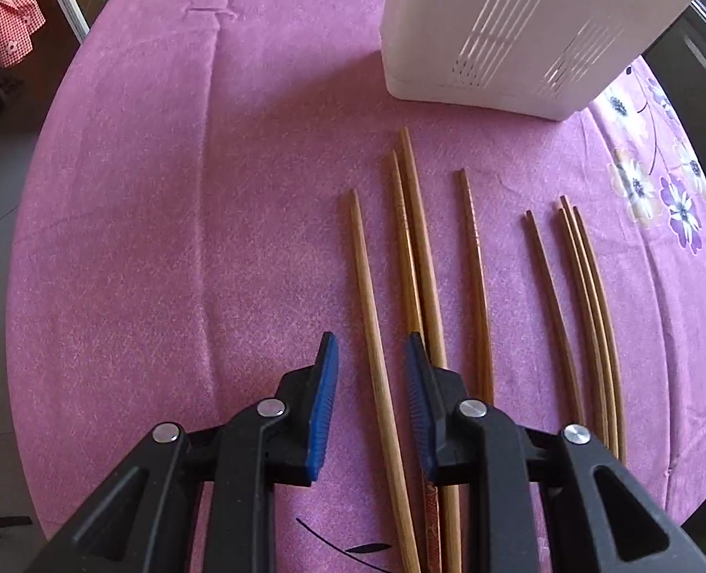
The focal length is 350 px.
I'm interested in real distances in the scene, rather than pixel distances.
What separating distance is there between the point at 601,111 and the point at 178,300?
314 millimetres

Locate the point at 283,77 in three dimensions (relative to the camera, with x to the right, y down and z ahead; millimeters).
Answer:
(-41, -119, 169)

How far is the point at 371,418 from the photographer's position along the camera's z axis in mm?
140

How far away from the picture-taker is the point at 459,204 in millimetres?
163

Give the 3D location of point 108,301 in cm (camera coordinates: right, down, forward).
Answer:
(-11.9, 1.0, 13.7)

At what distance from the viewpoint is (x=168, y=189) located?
15.0 cm

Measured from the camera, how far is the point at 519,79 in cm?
14.6

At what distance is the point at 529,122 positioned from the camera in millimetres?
180

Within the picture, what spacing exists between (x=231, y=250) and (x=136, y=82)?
0.470ft

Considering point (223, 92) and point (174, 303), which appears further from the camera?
point (223, 92)

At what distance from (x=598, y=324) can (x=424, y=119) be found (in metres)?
0.15

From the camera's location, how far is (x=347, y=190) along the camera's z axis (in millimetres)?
159

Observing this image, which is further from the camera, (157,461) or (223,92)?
(223,92)

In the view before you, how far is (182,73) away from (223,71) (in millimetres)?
28

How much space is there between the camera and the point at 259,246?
0.15 m

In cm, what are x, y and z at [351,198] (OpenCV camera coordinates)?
(-0.1, -4.0, 15.6)

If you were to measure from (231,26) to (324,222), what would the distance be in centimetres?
16.5

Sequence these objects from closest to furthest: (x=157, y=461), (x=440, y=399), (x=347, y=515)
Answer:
1. (x=157, y=461)
2. (x=440, y=399)
3. (x=347, y=515)

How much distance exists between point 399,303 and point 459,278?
0.03 metres

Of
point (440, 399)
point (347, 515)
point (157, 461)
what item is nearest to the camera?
point (157, 461)

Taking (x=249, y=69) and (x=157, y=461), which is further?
(x=249, y=69)

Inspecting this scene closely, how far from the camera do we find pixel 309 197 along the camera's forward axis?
0.16 m

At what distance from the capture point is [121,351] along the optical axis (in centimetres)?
13.4
